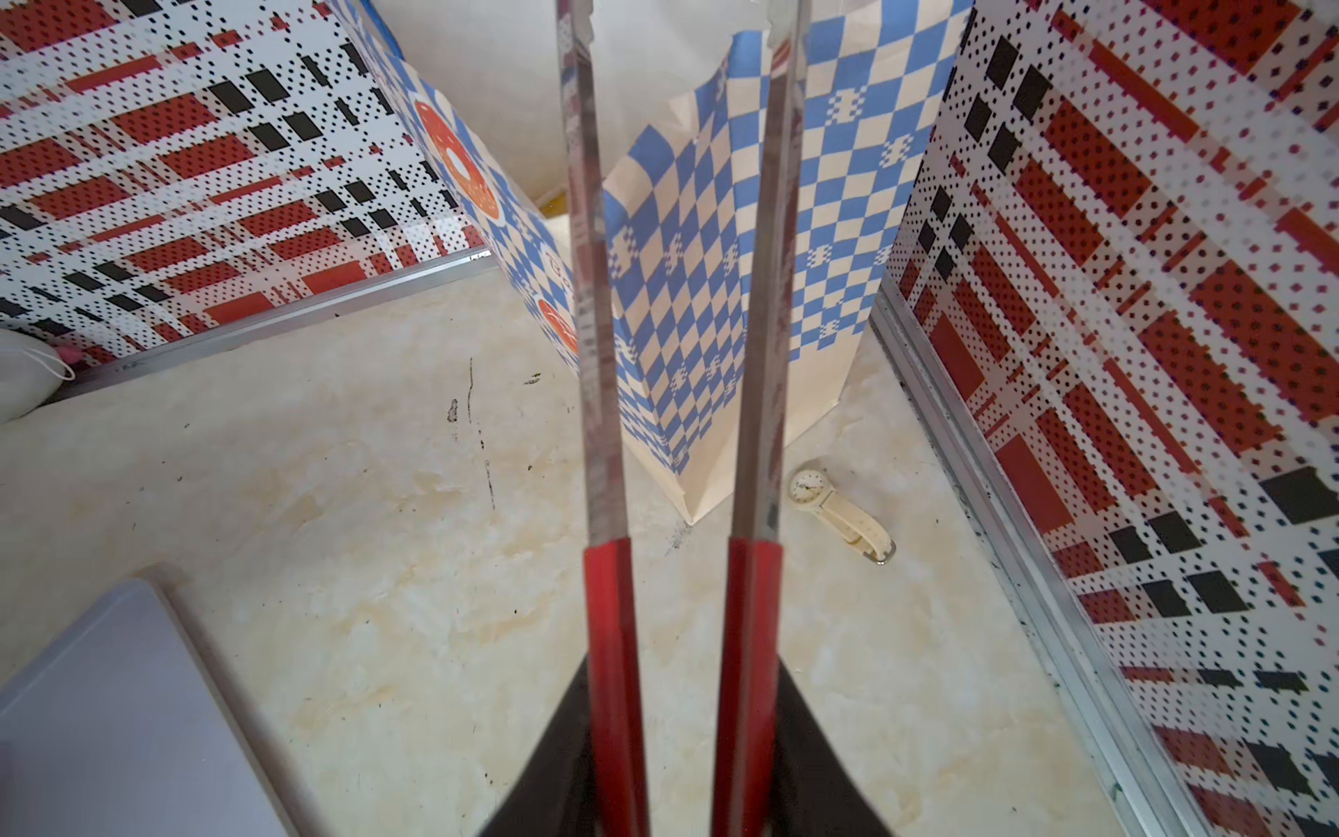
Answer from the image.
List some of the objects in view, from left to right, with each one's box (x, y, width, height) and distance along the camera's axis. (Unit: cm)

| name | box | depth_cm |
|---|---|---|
| blue checkered paper bag | [332, 0, 638, 520] | 14.5 |
| white object | [787, 469, 108, 95] | 33.7 |

